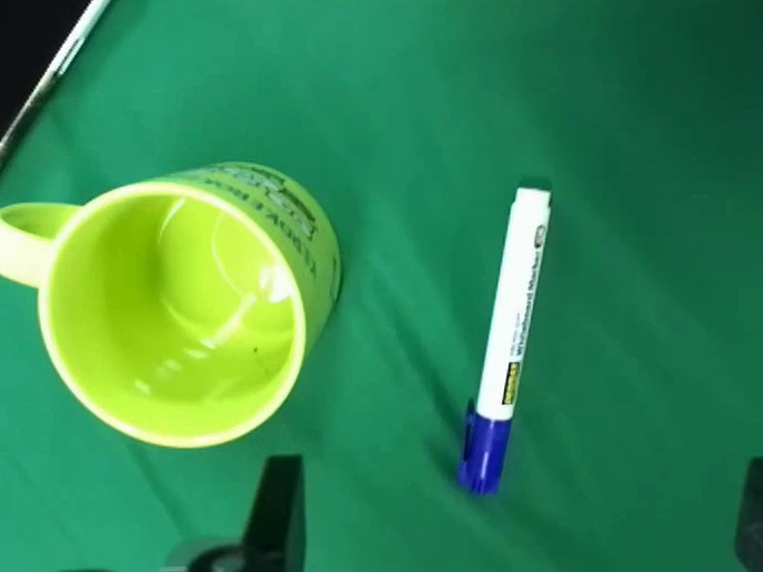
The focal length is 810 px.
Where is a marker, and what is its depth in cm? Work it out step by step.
Pixel: (508, 330)
Opposite edges: (474, 493), (535, 188)
Size in the image = √((535 − 474)² + (493 − 188)²) = 311 px
Real size ≈ 13.3 cm
Distance from the camera = focal length × real size / size in the image = 810 × 13.3 / 311 = 34.6 cm
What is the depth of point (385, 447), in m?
0.368
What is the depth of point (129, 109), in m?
0.326
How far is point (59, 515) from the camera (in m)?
0.395
